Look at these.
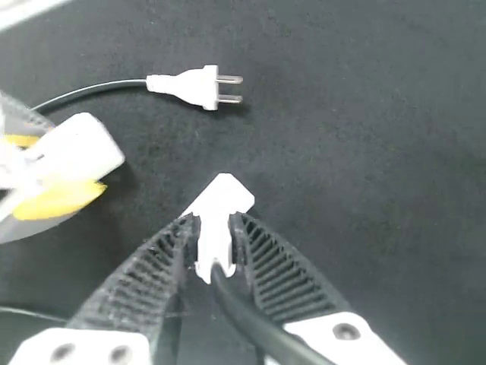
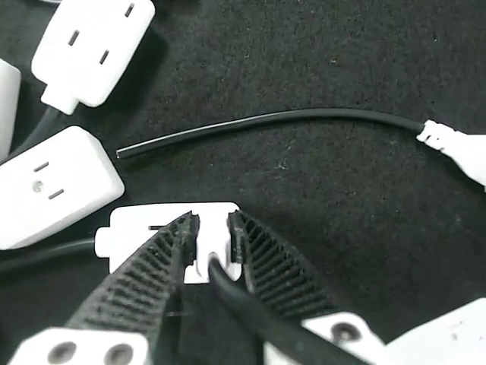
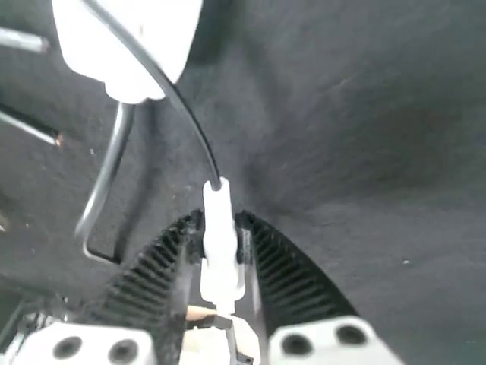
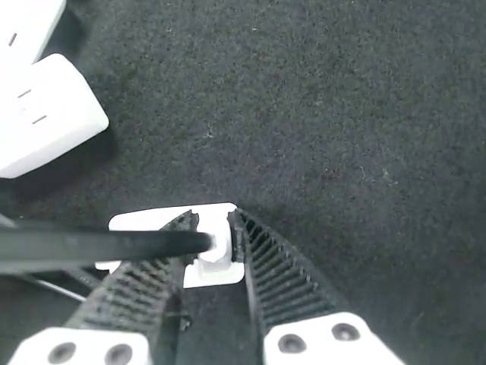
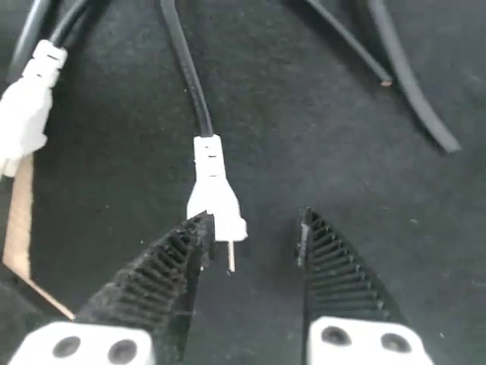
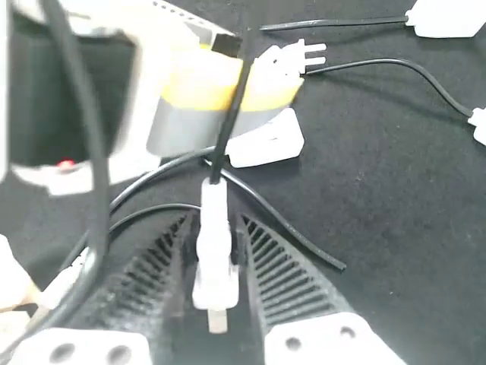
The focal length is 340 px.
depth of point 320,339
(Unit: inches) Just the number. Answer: 2.9
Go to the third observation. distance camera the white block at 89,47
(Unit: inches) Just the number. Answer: 3.3
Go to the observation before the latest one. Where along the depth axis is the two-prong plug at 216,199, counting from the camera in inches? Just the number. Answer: 5.1
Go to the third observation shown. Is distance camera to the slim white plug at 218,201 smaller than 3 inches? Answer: No.
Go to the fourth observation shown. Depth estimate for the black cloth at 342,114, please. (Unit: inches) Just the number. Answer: 5.8
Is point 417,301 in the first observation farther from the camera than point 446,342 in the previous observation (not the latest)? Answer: Yes.
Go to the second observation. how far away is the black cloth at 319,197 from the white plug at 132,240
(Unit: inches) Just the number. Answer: 3.0
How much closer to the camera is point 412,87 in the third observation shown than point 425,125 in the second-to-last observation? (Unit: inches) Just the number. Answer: 1.0
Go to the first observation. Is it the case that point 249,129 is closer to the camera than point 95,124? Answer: No.
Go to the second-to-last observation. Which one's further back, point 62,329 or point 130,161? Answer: point 130,161
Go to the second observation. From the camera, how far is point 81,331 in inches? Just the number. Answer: 3.0
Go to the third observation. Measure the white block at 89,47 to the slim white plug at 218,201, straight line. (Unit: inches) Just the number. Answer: 2.3
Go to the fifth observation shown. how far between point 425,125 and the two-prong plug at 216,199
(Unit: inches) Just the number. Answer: 3.1
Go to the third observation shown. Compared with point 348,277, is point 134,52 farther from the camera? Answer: No.
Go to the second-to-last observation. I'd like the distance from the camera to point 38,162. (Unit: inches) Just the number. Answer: 5.2
